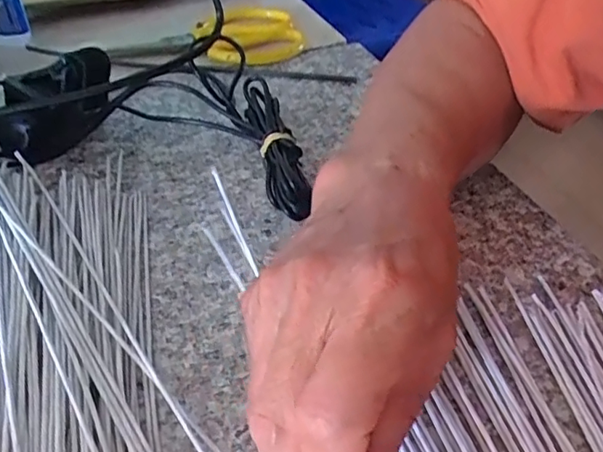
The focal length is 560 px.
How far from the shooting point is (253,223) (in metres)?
0.338

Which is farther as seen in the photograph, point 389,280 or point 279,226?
point 279,226

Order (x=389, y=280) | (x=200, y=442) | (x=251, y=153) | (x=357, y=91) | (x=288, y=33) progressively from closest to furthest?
(x=389, y=280) < (x=200, y=442) < (x=251, y=153) < (x=357, y=91) < (x=288, y=33)

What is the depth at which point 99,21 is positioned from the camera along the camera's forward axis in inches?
21.99

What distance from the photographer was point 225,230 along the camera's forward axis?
33.2 cm

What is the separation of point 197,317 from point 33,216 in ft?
0.337

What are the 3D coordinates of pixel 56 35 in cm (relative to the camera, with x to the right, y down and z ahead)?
(-23.5, -18.3, 54.2)

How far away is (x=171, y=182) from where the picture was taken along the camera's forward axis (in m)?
0.365

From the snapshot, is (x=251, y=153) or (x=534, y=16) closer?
(x=534, y=16)

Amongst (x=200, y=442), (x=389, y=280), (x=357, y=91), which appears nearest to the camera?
(x=389, y=280)

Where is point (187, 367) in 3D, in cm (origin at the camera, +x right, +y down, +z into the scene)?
(-5.4, 6.6, 26.5)

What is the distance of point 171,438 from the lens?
240 mm

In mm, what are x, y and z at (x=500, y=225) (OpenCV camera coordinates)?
(120, 0, 341)

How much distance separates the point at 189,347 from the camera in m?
0.273

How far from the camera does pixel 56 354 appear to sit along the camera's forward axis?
9.45 inches

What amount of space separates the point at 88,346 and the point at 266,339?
4.02 inches

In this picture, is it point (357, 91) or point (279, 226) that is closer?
point (279, 226)

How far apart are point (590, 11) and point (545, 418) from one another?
0.198m

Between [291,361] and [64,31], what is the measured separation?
486 mm

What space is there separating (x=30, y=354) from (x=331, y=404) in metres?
0.149

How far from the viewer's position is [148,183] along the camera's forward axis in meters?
0.363

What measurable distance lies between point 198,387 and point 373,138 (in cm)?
14.4

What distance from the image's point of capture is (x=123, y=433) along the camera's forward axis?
227 mm
